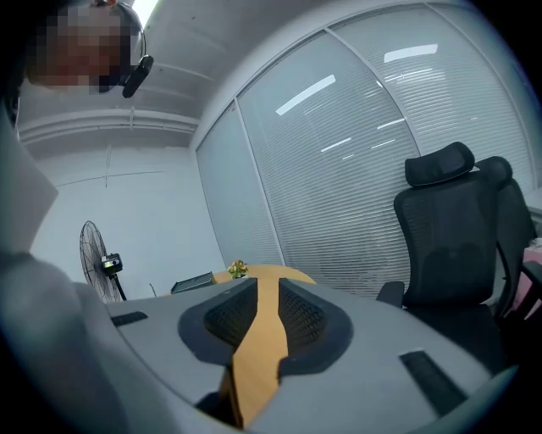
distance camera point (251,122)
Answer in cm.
Approx. 106.0cm.
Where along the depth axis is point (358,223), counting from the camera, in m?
Approx. 0.695m.
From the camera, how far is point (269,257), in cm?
Approx. 120.8cm.
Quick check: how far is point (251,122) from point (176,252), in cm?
Approx. 183.6cm.
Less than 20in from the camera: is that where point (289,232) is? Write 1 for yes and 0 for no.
0
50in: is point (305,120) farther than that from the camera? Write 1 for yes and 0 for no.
0
